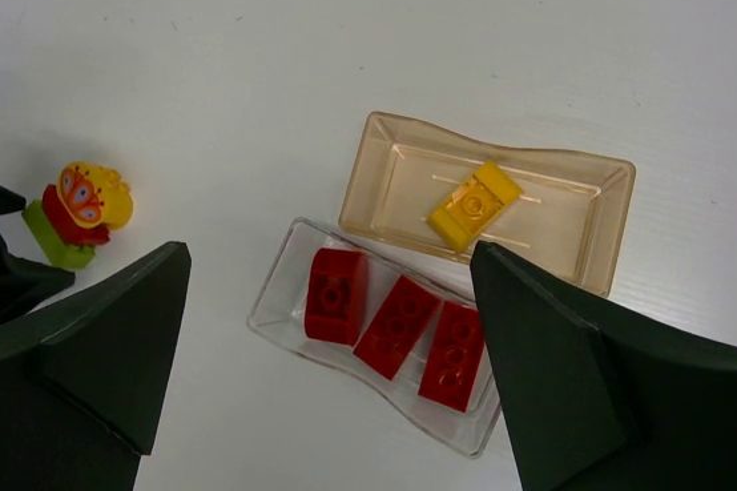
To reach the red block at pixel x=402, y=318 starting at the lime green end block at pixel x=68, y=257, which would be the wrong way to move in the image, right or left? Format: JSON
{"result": "left"}
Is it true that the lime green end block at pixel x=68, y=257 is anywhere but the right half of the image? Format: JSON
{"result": "yes"}
